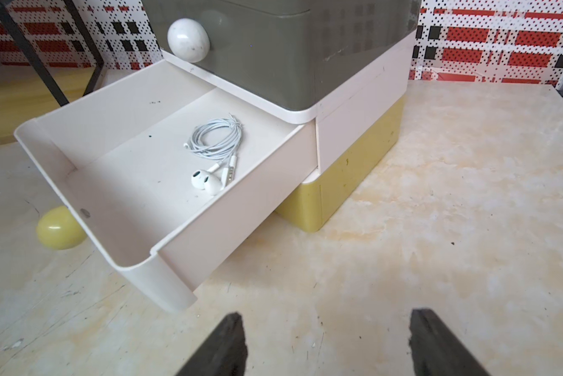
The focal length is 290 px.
The sideways direction that takes the gripper away from the yellow knob located at (61, 232) is right.
Since the yellow knob located at (61, 232) won't move, the white knob located at (188, 39) must go to the left in the image to meet it.
In image terms, the vertical direction the white knob located at (188, 39) must move to reach the yellow knob located at (61, 232) is down.
